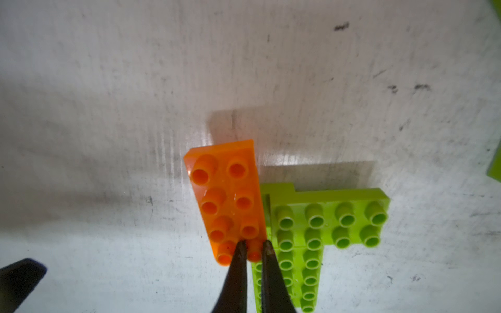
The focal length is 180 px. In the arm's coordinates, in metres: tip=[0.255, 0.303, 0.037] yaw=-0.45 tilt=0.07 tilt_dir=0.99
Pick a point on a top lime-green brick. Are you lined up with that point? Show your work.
Top lime-green brick: at (340, 217)
Where the gripper would land: (252, 254)
Gap right in the image ≈ 0.045 m
Gap up in the image ≈ 0.020 m
Image right, in the arm's axes = (cos(yaw), sin(yaw)) = (cos(-0.45), sin(-0.45)) = (0.900, -0.435)
Image up, in the arm's axes = (-sin(yaw), cos(yaw)) = (0.435, 0.900)
Move = gap right * image right + gap up * image up = 0.045 * (0.900, -0.435) + 0.020 * (0.435, 0.900) = (0.049, -0.002) m
New position = tip + move = (0.255, 0.303) + (0.049, -0.002) = (0.304, 0.301) m
Length of the move = sqrt(0.049^2 + (-0.002)^2) = 0.049 m
Lined up (within 0.02 m)? 0.049 >= 0.02, so no
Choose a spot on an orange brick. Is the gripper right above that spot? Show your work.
Orange brick: at (221, 170)
Where the gripper would land: (252, 254)
Gap right in the image ≈ -0.016 m
Gap up in the image ≈ 0.044 m
Image right, in the arm's axes = (cos(yaw), sin(yaw)) = (cos(-0.45), sin(-0.45)) = (0.900, -0.435)
Image up, in the arm's axes = (-sin(yaw), cos(yaw)) = (0.435, 0.900)
Move = gap right * image right + gap up * image up = -0.016 * (0.900, -0.435) + 0.044 * (0.435, 0.900) = (0.005, 0.047) m
New position = tip + move = (0.255, 0.303) + (0.005, 0.047) = (0.260, 0.350) m
Length of the move = sqrt(0.005^2 + 0.047^2) = 0.047 m
Lined up (within 0.02 m)? 0.047 >= 0.02, so no
